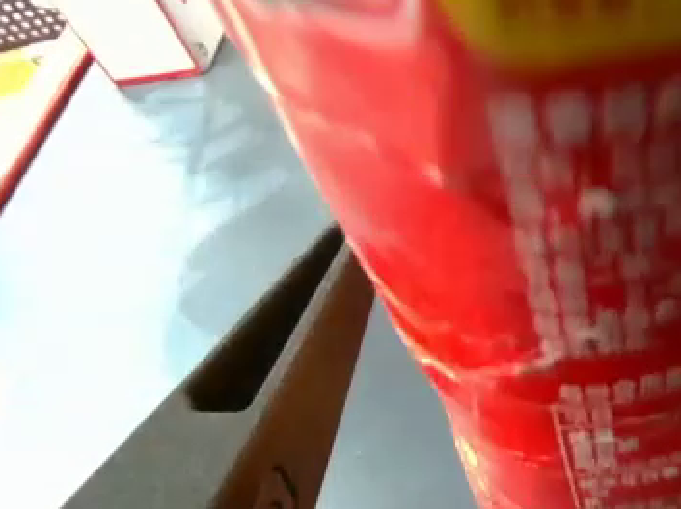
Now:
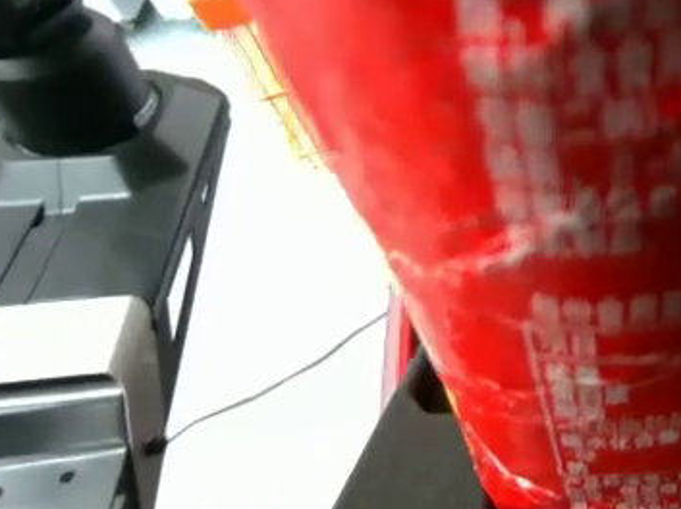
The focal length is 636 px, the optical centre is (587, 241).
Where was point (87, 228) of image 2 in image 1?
out of view
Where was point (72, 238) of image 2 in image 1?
out of view
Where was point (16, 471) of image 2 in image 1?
out of view
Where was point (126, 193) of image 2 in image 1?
out of view
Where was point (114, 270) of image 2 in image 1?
out of view
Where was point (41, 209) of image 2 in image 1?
out of view
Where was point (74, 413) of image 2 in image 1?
out of view
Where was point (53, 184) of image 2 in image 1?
out of view
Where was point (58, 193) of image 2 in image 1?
out of view
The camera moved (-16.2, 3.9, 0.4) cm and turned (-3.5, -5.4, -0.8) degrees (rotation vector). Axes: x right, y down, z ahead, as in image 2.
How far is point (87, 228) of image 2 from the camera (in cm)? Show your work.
Same point in image 1: out of view, so can't triangulate
Estimated depth ≈ 38.8 cm
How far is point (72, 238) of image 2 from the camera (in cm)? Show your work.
Same point in image 1: out of view, so can't triangulate
Estimated depth ≈ 38.2 cm
